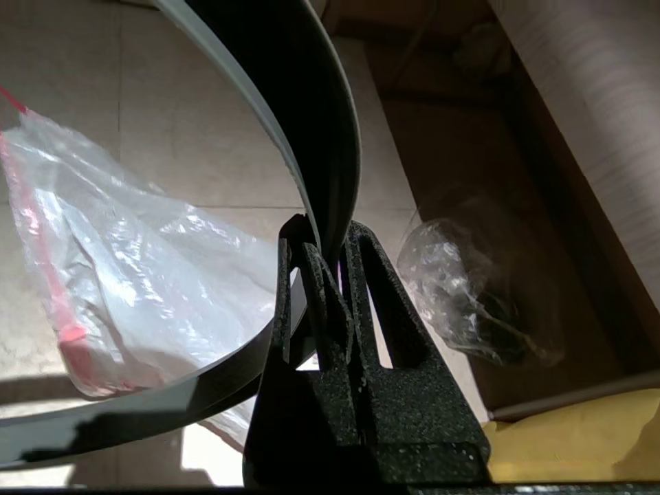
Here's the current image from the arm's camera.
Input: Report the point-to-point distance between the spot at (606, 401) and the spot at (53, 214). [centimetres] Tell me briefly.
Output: I get 57.8cm.
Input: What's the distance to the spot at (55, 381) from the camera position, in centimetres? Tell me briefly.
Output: Looks like 50.2cm.
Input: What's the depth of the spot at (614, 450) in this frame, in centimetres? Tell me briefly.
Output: It's roughly 47.8cm from the lens.
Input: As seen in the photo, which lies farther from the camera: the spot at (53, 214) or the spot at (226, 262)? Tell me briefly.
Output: The farther one is the spot at (226, 262).
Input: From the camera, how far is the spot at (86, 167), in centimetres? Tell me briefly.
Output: I'd say 37.3cm.
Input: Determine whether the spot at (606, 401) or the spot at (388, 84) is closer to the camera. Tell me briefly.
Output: It's the spot at (606, 401).
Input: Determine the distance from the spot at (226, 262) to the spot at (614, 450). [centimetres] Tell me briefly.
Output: 45.7cm or so.
